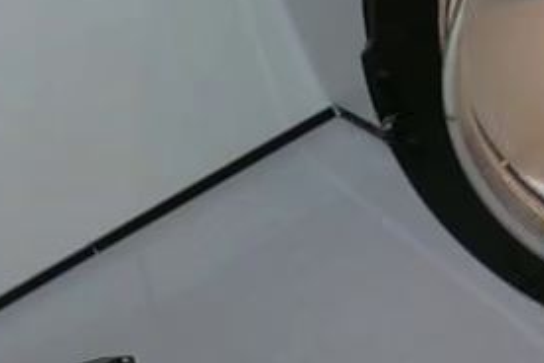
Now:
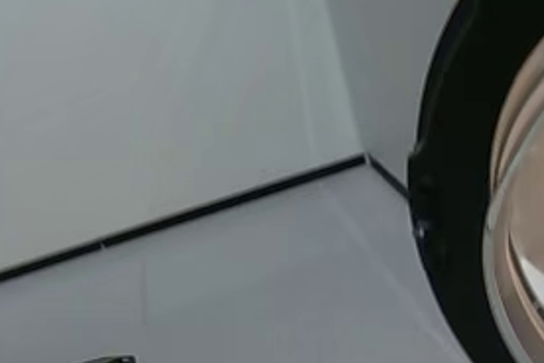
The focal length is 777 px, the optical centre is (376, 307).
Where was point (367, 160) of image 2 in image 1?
[337, 112]
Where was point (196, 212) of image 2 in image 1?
[179, 198]
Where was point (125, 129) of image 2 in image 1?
[92, 129]
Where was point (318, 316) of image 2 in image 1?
[318, 269]
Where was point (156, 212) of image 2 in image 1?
[141, 206]
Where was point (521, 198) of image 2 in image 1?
[475, 66]
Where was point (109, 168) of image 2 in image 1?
[85, 172]
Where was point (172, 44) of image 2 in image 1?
[119, 35]
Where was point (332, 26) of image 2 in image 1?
out of view
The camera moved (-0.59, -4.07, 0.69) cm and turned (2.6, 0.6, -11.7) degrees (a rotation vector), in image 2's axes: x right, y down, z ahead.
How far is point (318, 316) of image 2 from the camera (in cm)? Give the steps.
Match in image 1: (318, 269)
Lens distortion: small
With the camera's turn undone = (318, 269) rotated by (-2.6, -0.6, 11.7) degrees = (315, 292)
Shift in y = 292 − 316 = -24 px
Pixels from centre = 292 − 307 = -15 px
Depth = (focal length × move down − pixels from centre × move ahead) / shift = (777 × (-4.07) − (-15) × 0.69) / (-24) = (-3162.39 − (-10.35)) / (-24) = -3152.04 / (-24) = 131.3 cm
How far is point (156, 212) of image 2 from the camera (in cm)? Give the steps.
Match in image 1: (141, 206)
Lens distortion: small
With the camera's turn undone = (141, 206) rotated by (-2.6, -0.6, 11.7) degrees = (155, 195)
Shift in y = 195 − 212 = -17 px
Pixels from centre = 195 − 307 = -112 px
Depth = (focal length × move down − pixels from centre × move ahead) / shift = (777 × (-4.07) − (-112) × 0.69) / (-17) = (-3162.39 − (-77.28)) / (-17) = -3085.11 / (-17) = 181.5 cm
